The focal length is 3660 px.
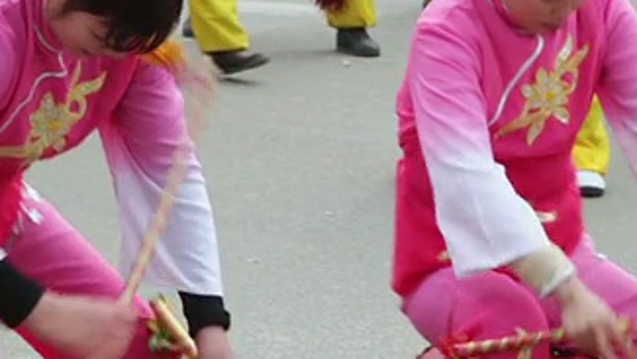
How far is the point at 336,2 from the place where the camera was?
12338mm

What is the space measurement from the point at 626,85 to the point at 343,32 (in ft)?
25.2

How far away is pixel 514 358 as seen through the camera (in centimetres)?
520

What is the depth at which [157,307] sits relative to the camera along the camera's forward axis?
5307 millimetres

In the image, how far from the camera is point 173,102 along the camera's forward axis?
5.39 metres

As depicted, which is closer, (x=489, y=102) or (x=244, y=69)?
(x=489, y=102)

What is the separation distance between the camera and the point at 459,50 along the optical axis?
5.38 metres

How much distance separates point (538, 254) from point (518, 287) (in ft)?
0.73

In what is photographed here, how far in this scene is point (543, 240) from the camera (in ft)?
16.9

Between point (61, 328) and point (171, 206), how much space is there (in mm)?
629

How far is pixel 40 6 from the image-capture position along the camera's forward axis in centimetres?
495

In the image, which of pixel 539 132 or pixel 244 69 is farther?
pixel 244 69

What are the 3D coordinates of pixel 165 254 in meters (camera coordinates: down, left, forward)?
(0.11, 0.22, 5.32)

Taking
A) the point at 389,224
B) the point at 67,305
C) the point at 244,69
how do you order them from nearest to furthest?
the point at 67,305 < the point at 389,224 < the point at 244,69

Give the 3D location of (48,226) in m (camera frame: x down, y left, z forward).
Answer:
(0.07, 0.40, 5.47)

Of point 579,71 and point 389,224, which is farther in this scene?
point 389,224

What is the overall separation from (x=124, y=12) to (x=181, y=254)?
25.5 inches

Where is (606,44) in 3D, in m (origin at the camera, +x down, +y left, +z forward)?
(-0.21, -0.45, 5.69)

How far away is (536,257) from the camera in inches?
200

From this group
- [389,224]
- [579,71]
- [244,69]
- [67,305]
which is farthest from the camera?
[244,69]

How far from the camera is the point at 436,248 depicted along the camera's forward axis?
5604 mm

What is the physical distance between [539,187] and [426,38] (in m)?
0.38

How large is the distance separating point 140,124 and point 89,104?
6.7 inches
